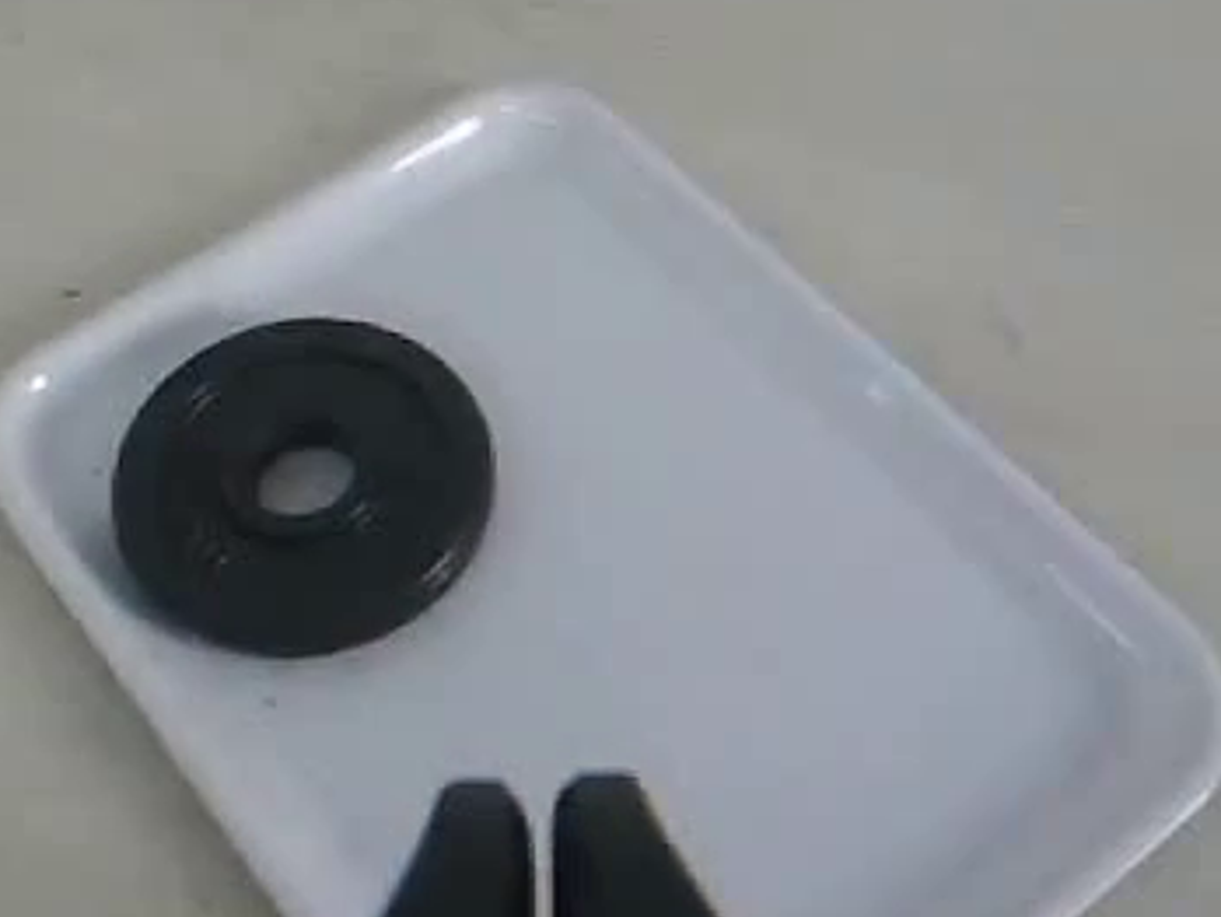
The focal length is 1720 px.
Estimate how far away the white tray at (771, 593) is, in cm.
41.6
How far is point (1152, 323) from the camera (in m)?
0.44
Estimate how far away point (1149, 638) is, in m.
0.39
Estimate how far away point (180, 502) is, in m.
0.41
